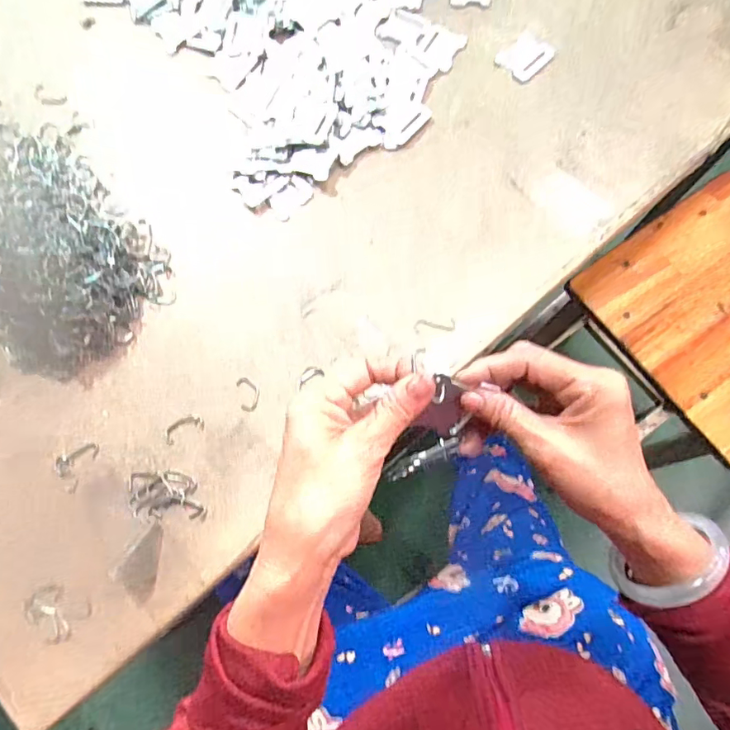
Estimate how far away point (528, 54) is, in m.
0.520
